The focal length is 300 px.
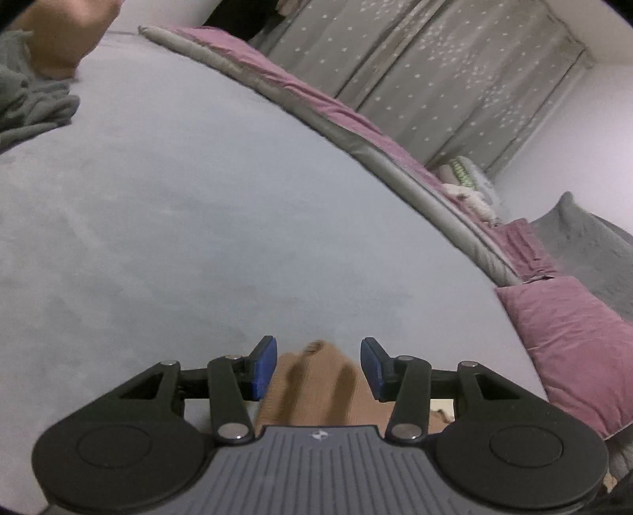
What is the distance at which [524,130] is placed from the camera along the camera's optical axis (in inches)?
70.43

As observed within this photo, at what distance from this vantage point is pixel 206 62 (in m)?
0.738

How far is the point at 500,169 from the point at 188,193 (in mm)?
2552

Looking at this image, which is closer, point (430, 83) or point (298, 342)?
point (298, 342)

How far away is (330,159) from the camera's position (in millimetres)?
664

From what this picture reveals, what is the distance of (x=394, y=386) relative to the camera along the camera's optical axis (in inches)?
3.94

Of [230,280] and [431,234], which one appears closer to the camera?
[230,280]

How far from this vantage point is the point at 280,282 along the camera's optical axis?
0.261m

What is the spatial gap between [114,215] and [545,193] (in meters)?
2.177

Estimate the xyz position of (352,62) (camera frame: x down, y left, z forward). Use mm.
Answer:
(-1554, -248, 1741)

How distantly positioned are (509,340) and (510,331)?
8.8 centimetres

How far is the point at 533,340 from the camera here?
64.2cm

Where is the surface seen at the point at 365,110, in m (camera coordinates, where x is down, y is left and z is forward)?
(-1.225, -0.346, 1.930)

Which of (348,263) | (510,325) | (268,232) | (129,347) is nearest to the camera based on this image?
(129,347)

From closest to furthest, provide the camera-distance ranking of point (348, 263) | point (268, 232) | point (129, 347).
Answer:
point (129, 347), point (268, 232), point (348, 263)

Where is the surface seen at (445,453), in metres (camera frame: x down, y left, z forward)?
(0.037, -0.027, 0.050)

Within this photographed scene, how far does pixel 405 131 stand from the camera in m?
1.975

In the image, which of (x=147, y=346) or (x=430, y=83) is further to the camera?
(x=430, y=83)

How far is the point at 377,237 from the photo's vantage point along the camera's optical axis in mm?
487

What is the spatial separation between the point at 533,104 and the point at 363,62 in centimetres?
146.0

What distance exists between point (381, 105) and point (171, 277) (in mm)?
2197

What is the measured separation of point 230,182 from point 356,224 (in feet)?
0.720

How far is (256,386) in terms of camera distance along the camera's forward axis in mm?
97
